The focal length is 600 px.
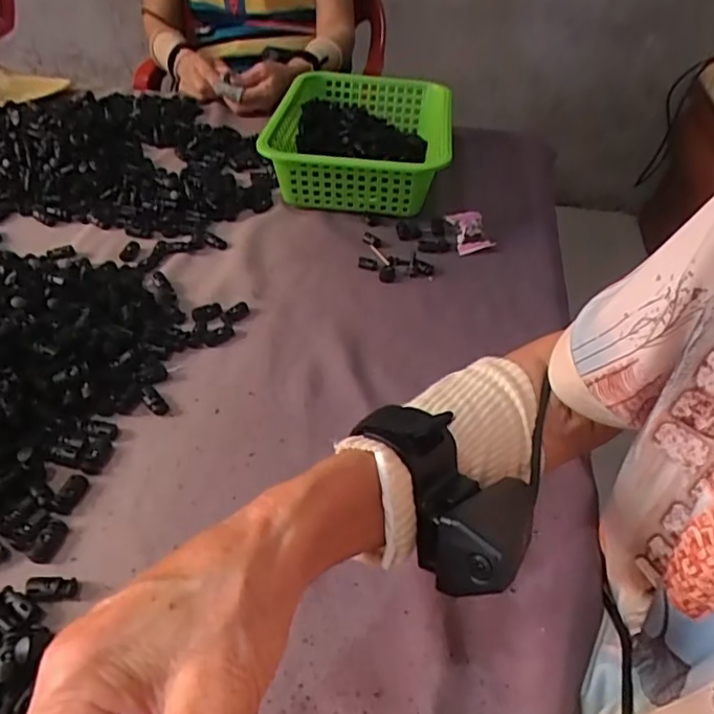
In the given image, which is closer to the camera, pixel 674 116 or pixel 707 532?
pixel 707 532

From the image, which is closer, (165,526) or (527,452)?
(527,452)

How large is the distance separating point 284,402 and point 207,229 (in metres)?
0.278

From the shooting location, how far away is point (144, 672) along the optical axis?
0.564ft

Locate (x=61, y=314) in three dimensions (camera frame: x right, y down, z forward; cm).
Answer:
(-24.5, -3.5, 49.3)

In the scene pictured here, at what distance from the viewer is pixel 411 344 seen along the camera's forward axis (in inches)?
22.32

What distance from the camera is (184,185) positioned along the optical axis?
704 mm

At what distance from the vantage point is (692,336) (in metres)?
0.253

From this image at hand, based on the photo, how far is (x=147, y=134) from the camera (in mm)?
827

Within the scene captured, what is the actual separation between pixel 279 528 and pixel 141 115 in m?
0.781

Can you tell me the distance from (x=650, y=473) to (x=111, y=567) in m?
0.323

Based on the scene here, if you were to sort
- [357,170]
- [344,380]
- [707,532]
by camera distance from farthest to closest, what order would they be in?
1. [357,170]
2. [344,380]
3. [707,532]

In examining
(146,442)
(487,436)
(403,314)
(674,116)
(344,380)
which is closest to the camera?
(487,436)

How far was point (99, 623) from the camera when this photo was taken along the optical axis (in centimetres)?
17.9

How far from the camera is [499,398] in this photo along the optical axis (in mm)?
316

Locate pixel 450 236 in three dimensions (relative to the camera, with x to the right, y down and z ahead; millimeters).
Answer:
(111, -143, 705)

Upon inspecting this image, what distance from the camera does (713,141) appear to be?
5.222 ft

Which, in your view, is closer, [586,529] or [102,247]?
[586,529]

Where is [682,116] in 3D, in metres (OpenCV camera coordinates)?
(0.857, -0.634, 1.571)

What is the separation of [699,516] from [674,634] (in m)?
0.072

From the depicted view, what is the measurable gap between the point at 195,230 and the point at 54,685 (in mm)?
560

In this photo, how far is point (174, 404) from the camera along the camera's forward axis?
1.584 ft

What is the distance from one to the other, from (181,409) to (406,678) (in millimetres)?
262
